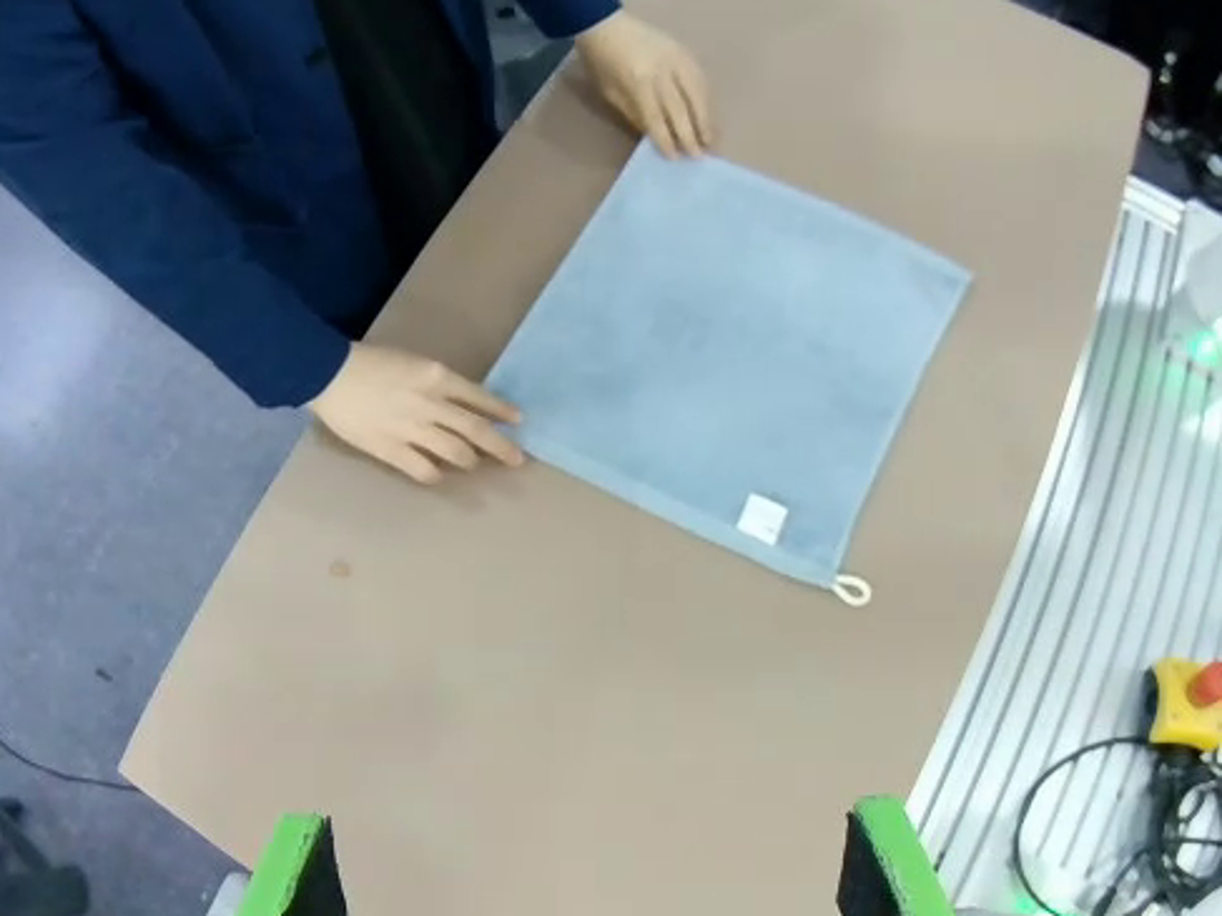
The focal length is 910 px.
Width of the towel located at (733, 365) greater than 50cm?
no
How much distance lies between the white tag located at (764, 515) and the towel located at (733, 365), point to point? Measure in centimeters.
13.8cm
